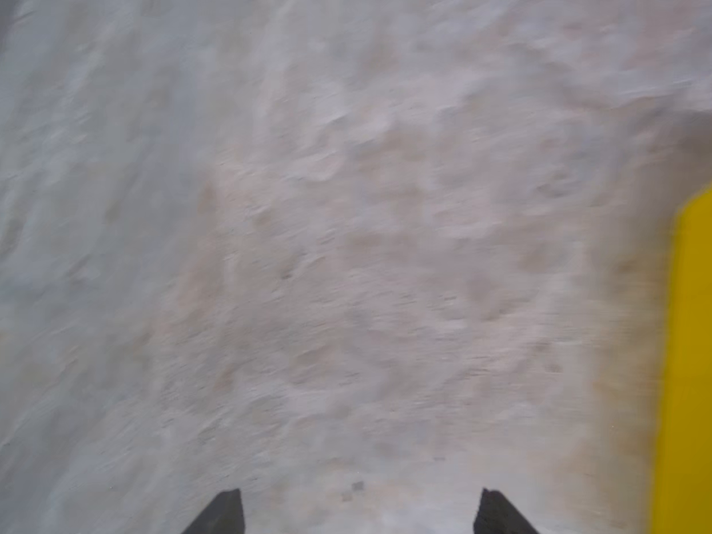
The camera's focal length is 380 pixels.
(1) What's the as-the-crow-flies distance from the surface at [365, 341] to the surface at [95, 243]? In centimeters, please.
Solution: 20.6 cm.
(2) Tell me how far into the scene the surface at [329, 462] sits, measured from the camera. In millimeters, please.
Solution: 223 mm.
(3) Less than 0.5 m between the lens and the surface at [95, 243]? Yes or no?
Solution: Yes.
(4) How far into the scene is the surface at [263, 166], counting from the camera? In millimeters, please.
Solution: 286 mm.
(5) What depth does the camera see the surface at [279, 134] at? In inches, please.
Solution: 11.5 in.
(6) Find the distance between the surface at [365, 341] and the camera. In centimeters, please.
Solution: 24.1 cm.
